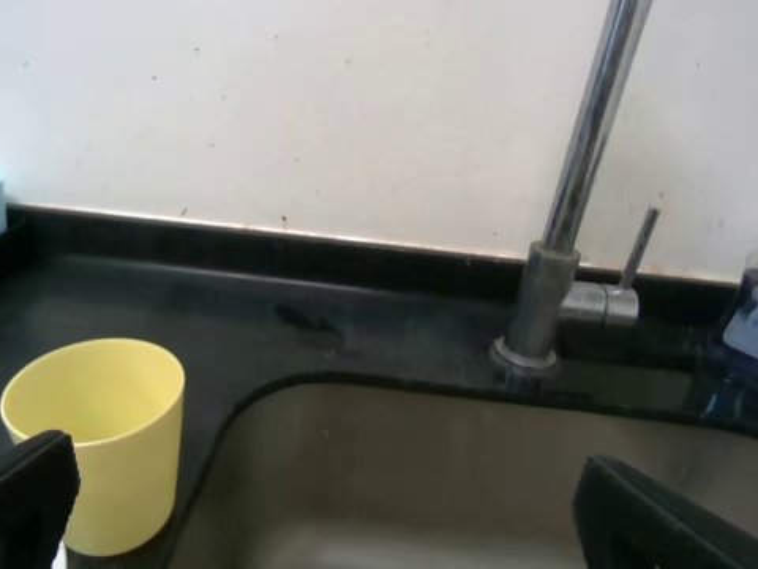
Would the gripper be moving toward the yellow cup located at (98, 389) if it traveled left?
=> yes
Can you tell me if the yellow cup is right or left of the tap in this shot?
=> left
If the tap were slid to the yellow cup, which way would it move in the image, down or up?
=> down
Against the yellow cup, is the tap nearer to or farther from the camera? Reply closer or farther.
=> farther
